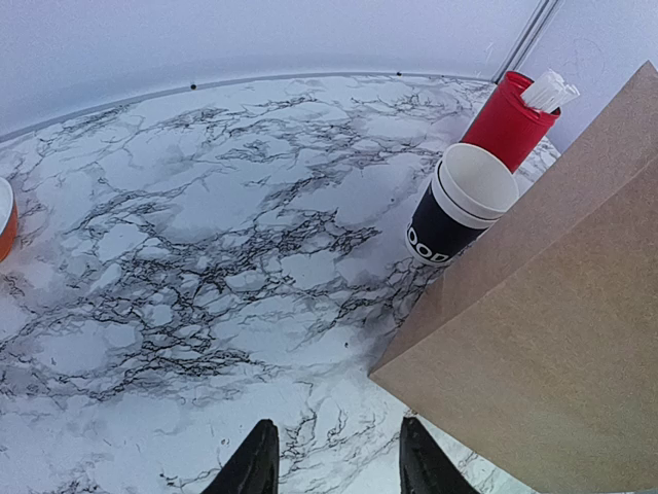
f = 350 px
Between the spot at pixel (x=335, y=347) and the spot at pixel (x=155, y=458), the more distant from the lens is the spot at pixel (x=335, y=347).
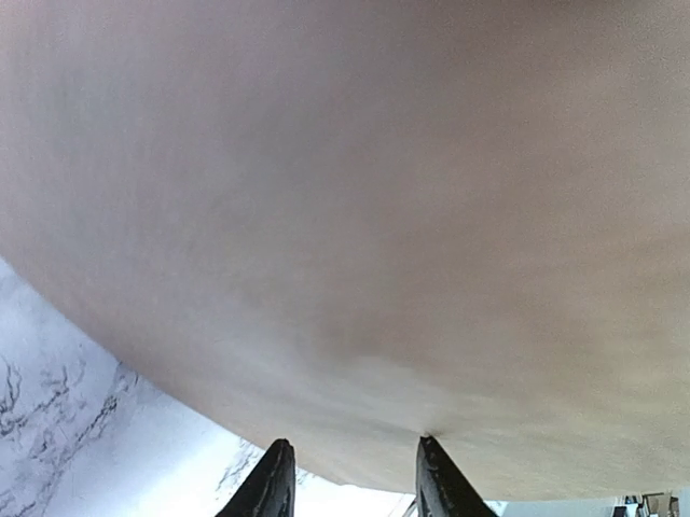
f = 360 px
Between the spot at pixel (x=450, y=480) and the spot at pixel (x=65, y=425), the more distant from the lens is the spot at pixel (x=65, y=425).
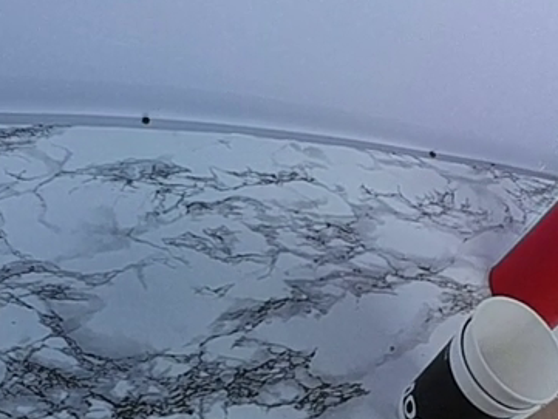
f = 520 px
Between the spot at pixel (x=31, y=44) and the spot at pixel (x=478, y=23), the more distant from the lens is the spot at pixel (x=478, y=23).
